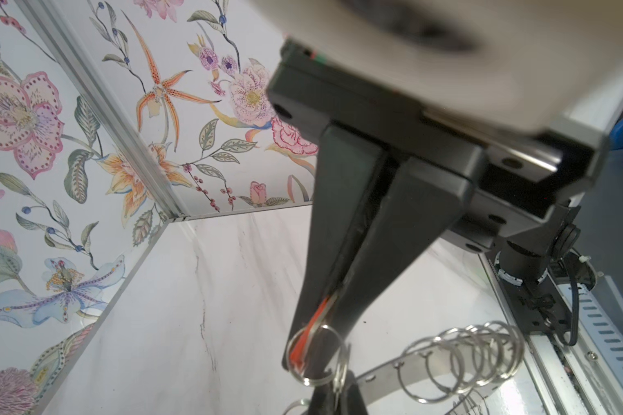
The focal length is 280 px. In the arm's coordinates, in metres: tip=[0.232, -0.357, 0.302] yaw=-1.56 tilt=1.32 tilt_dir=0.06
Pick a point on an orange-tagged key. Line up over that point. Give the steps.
Orange-tagged key: at (302, 343)
Going straight down, the gripper lands: below the picture
Gap right in the picture: about -0.008 m
Gap up in the picture: about 0.008 m
Picture right, in the arm's axes = (cos(yaw), sin(yaw)) = (cos(-1.56), sin(-1.56)) = (0.011, -1.000)
Picture up, in the arm's axes = (-sin(yaw), cos(yaw)) = (1.000, 0.011)
Move = gap right * picture right + gap up * picture up = -0.008 * (0.011, -1.000) + 0.008 * (1.000, 0.011) = (0.008, 0.008) m
Goal = tip + move = (0.232, -0.357) + (0.008, 0.008) = (0.240, -0.349) m
Distance to move = sqrt(0.008^2 + 0.008^2) = 0.011 m
Lined up to begin with (within 0.02 m)? 0.011 < 0.02, so yes
